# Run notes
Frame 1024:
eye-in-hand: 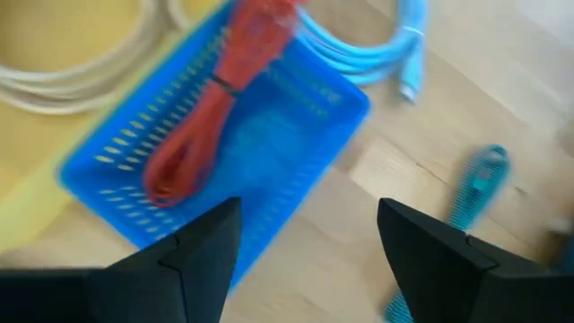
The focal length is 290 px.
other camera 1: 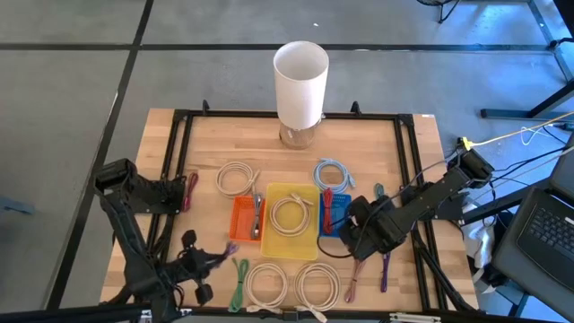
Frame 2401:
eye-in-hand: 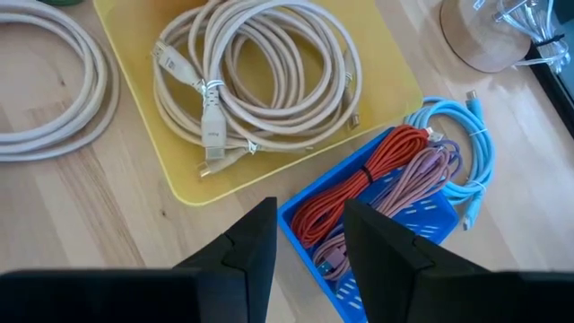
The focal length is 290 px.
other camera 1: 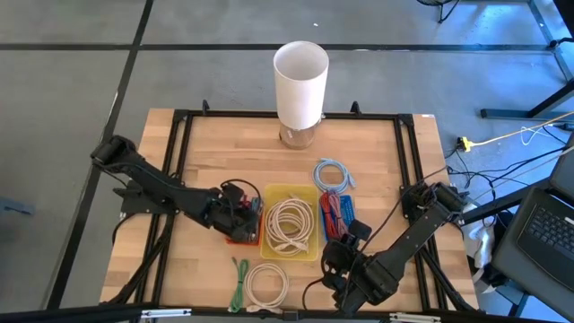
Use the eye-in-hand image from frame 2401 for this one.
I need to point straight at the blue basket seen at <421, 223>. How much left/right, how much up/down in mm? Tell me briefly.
Roughly 130 mm to the right and 111 mm down.
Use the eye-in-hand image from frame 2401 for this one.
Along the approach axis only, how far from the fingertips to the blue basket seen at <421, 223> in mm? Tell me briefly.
164 mm along the approach axis.
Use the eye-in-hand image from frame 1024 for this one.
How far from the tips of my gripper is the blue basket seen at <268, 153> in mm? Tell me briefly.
About 126 mm.
